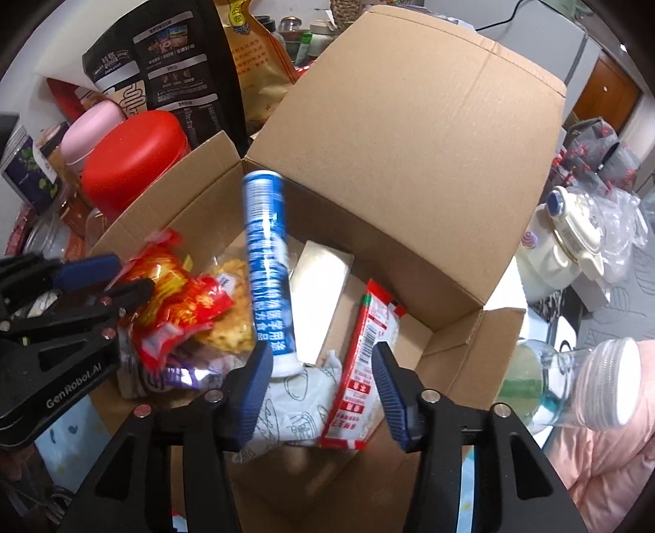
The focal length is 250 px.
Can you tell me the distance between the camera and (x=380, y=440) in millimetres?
166

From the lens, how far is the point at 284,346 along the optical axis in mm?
155

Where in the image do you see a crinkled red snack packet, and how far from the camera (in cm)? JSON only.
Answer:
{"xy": [180, 295], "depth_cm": 16.2}

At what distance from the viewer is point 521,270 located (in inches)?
8.27

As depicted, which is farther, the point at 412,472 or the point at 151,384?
the point at 151,384

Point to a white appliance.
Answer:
(564, 233)

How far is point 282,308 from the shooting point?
16.0 centimetres

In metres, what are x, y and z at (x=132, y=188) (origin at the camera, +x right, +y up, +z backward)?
(-0.136, 0.065, -0.134)

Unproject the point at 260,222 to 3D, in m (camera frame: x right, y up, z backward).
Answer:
(-0.043, 0.039, -0.167)

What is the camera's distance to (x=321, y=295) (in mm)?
200

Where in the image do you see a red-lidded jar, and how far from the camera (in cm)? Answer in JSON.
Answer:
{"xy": [131, 160], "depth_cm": 12.4}

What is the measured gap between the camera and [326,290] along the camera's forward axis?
0.20m

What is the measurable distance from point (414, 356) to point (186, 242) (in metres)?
0.24

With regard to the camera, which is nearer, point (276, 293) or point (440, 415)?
point (440, 415)

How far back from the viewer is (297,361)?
0.16m

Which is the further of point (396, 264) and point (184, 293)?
point (396, 264)

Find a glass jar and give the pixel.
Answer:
[573,381]

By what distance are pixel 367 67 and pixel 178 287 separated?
0.24m

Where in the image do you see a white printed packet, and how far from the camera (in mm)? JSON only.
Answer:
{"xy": [299, 394], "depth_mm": 160}

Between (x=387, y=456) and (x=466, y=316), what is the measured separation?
0.12 metres

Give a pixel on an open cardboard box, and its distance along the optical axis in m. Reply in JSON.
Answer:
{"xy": [409, 143], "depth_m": 0.157}

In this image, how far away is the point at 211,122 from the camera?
21.8cm

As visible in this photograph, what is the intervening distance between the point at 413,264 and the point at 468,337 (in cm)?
6.7
